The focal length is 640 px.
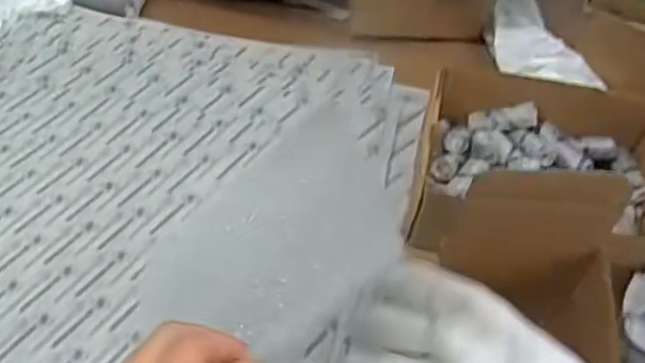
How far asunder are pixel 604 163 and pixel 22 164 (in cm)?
56.0

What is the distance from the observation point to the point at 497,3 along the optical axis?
75.5cm

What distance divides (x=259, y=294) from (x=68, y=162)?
24.2cm

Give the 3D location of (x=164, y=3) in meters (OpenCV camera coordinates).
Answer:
(-0.203, -0.227, 0.784)

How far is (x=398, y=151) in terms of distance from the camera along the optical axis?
669mm

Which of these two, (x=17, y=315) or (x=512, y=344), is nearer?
(x=512, y=344)

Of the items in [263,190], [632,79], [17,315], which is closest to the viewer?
[17,315]

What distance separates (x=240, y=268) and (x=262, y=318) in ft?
0.154

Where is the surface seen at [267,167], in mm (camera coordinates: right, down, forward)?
(-55, -15, 628)

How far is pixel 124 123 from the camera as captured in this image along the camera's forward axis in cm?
65.7

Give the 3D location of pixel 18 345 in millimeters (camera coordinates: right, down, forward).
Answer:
(-258, 139, 528)

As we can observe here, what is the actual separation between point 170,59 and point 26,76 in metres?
0.168

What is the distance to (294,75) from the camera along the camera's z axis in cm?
70.7

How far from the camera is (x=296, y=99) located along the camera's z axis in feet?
2.243

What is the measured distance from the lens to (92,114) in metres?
0.661

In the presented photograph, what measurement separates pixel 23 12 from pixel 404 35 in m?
0.461

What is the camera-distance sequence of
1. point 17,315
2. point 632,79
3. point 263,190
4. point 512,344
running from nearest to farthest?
point 512,344 < point 17,315 < point 263,190 < point 632,79

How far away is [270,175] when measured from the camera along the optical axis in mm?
623

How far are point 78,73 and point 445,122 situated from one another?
40.1 cm

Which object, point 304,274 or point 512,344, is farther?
point 304,274

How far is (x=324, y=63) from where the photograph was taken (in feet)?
2.379

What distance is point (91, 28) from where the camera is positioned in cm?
73.7

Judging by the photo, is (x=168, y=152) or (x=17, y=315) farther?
(x=168, y=152)
